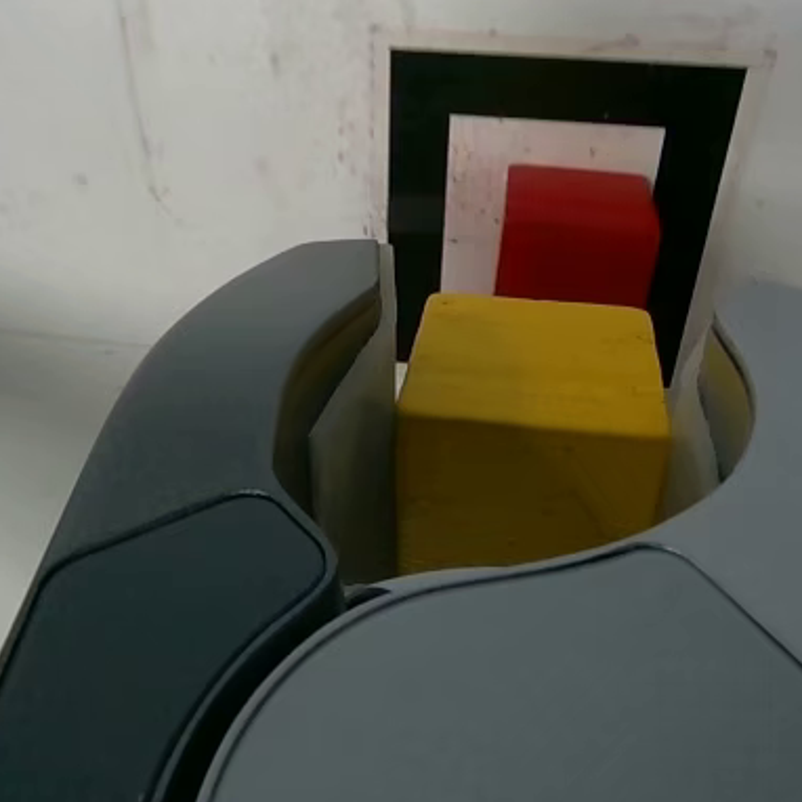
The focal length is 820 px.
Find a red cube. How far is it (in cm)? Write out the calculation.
Pixel: (580, 227)
Edges: (502, 229), (659, 242)
Apparent span = sqrt((659 - 502)^2 + (242 - 229)^2) = 158 px
Physical span ≈ 4.0 cm
Distance from the camera = focal length * physical span / apparent span = 820 * 4.0 / 158 = 20.8 cm
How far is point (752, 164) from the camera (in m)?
0.231
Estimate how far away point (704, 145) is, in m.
0.230
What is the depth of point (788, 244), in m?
0.241
